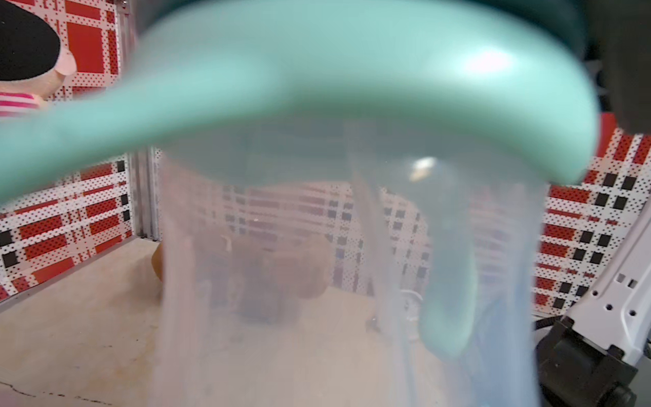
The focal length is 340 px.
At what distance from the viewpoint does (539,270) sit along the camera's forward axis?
2.123 feet

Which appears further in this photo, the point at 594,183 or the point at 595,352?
the point at 594,183

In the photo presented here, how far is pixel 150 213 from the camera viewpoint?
2.583 ft

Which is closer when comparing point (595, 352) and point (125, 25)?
point (595, 352)

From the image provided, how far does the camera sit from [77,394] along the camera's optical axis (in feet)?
1.25

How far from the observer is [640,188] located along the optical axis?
0.59 metres

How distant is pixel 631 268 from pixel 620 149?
0.35 metres

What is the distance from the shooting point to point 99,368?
419mm

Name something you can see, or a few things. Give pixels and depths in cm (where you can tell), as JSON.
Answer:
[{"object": "clear bottle", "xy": [314, 348]}, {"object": "doll", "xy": [5, 49], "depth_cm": 42.4}]

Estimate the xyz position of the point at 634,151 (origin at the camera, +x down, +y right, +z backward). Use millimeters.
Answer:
(-80, 518, -575)

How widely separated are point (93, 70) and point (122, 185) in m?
0.21

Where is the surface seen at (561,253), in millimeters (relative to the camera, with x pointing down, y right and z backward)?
(89, 442, -634)

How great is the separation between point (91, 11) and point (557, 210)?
34.43 inches

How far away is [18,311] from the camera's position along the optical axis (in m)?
0.50

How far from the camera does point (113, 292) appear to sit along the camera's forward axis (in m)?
0.56

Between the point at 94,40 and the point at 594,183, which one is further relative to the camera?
the point at 94,40

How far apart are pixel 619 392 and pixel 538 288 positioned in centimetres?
36.3

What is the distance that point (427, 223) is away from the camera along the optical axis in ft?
0.24
